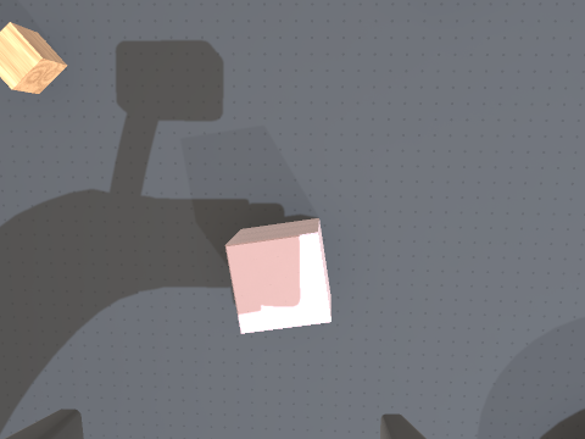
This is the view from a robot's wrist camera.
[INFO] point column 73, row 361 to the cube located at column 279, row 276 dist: 174 mm.
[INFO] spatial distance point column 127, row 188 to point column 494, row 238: 237 mm.
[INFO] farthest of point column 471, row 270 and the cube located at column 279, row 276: Point column 471, row 270.
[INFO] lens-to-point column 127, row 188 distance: 308 mm.
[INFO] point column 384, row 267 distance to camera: 304 mm.
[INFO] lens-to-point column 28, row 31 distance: 285 mm.
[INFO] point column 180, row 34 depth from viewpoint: 291 mm.
